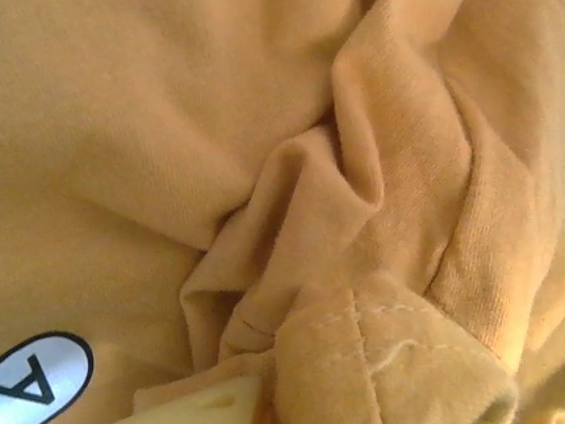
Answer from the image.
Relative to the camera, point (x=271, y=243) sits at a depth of 0.098 metres.
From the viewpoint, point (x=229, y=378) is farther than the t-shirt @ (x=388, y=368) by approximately 0.026 metres.
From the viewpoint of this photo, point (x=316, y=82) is 0.097 metres away.
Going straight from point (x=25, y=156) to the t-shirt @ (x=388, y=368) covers 0.062 metres.
